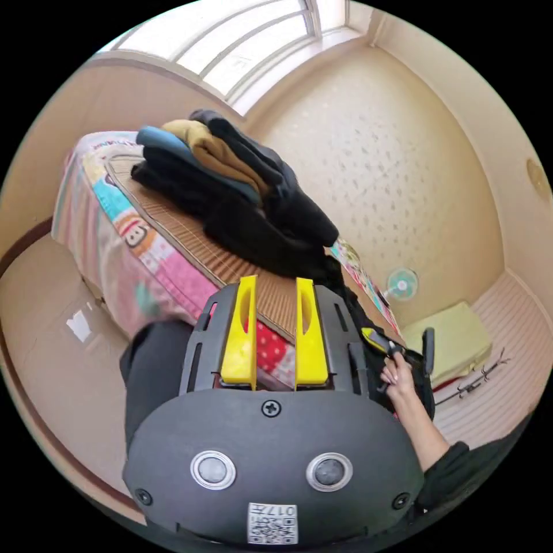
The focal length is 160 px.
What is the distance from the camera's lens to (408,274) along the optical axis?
1.97 m
